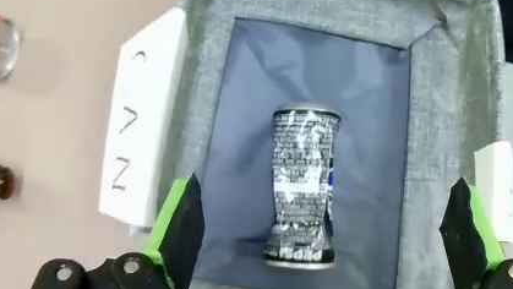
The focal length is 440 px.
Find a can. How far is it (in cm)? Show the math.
Location: (299, 244)
Endpoints: (298, 268), (306, 103)
Size in pixels = √((306 - 298)² + (268 - 103)²) = 165 px
Actual size ≈ 11.1 cm
Distance = focal length · actual size / size in pixels = 440 · 11.1 / 165 = 29.6 cm
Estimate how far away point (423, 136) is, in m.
0.351
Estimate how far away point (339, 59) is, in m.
0.367
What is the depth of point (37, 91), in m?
0.333
